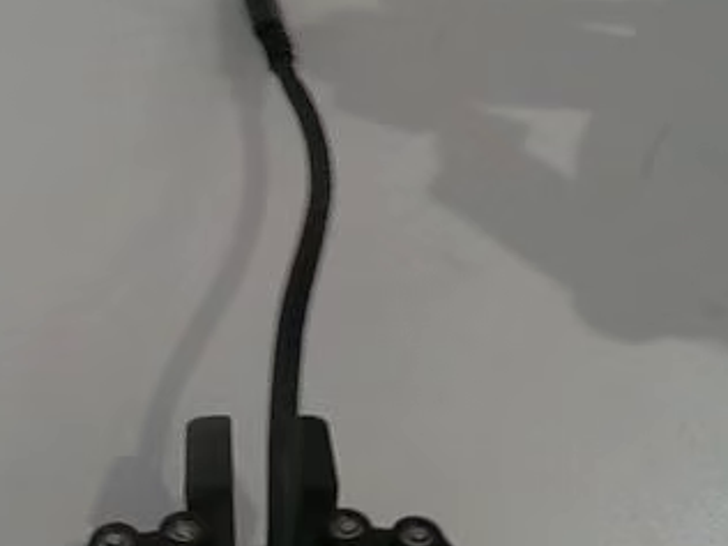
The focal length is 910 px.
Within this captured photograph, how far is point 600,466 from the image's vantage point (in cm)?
20.7

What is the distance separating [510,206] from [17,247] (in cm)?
11.8

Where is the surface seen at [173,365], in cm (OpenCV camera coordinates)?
(-4.3, 2.1, 20.2)

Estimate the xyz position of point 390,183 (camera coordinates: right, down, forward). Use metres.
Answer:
(0.006, -0.021, 0.224)

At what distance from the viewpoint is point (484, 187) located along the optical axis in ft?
0.746

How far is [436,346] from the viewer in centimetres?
21.1

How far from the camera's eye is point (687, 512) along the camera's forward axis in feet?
0.676

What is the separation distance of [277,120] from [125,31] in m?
0.045

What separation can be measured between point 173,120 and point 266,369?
6.7 cm

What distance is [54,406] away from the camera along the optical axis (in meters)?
0.197

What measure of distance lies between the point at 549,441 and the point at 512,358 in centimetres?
2.0

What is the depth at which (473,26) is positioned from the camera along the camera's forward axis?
9.57 inches

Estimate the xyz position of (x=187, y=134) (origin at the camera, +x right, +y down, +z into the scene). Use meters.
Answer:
(-0.043, -0.033, 0.223)

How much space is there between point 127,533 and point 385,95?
13.4 cm

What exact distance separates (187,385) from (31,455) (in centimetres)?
3.9

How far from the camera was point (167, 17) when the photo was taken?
0.232 m

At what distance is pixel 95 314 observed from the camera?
0.204 meters

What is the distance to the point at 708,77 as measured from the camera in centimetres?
24.7
